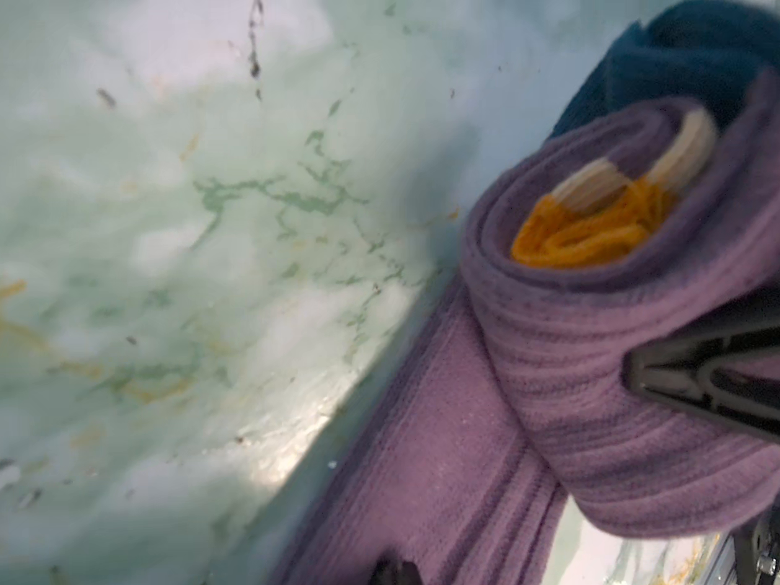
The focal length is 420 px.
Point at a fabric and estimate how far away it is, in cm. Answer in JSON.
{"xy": [509, 422], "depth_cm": 10.8}
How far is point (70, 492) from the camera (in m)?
0.063
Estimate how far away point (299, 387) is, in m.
0.083
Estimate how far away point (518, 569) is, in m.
0.112
